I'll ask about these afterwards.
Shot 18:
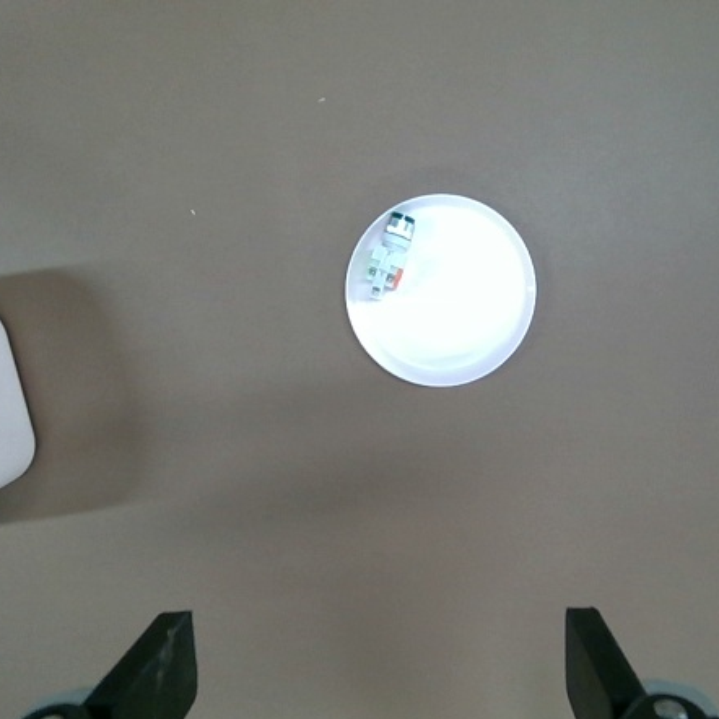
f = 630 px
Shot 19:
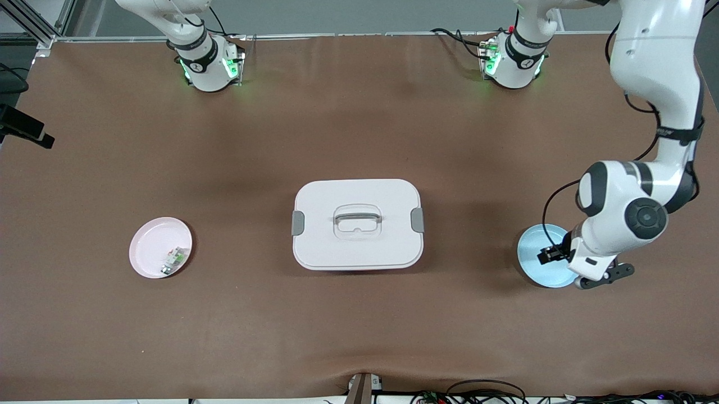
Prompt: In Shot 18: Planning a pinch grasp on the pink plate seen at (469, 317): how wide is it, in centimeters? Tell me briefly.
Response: The pink plate seen at (469, 317): about 18.5 centimetres.

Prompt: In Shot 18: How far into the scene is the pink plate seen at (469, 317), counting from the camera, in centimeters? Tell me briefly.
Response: Depth: 62.5 centimetres.

